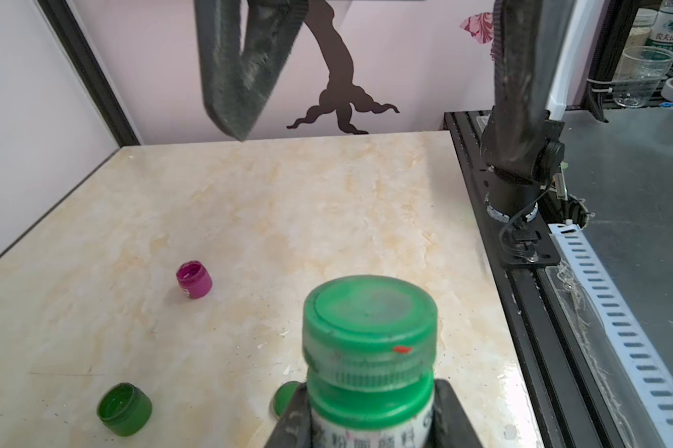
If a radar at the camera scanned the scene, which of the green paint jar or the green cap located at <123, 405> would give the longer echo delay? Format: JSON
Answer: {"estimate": "the green cap"}
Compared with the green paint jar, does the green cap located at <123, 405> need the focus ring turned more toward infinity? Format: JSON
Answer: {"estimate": "yes"}
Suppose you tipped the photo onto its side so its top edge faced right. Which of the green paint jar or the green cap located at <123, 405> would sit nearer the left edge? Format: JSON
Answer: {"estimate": "the green cap"}
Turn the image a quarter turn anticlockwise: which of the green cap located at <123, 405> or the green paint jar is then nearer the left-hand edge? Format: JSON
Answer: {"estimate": "the green paint jar"}
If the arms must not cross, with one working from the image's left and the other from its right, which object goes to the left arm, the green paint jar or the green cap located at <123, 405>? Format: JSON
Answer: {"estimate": "the green cap"}
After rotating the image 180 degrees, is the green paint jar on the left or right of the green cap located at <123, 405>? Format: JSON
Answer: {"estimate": "left"}
